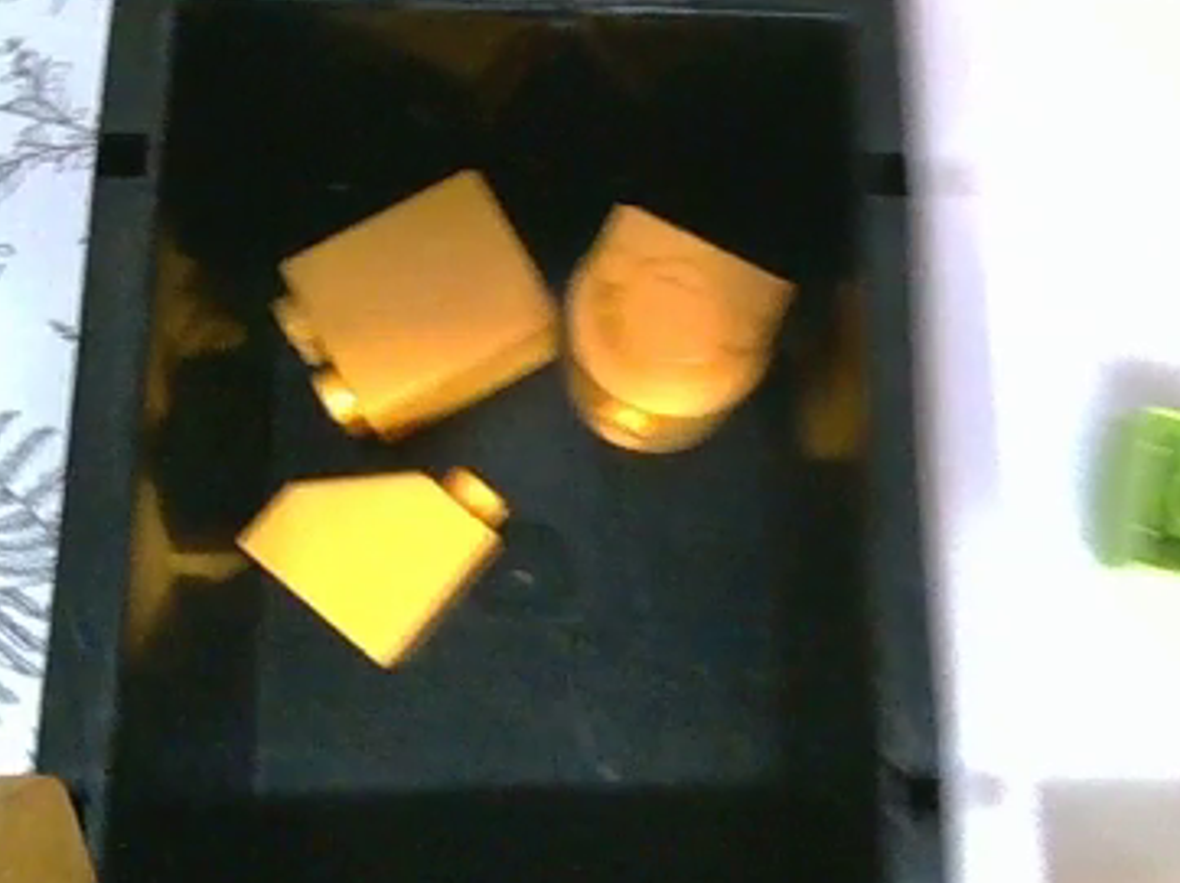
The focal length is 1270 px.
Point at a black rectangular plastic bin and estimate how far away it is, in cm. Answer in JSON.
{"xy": [607, 852], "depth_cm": 23.8}
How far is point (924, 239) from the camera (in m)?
0.191
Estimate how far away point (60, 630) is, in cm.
16.6
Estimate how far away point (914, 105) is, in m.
0.195
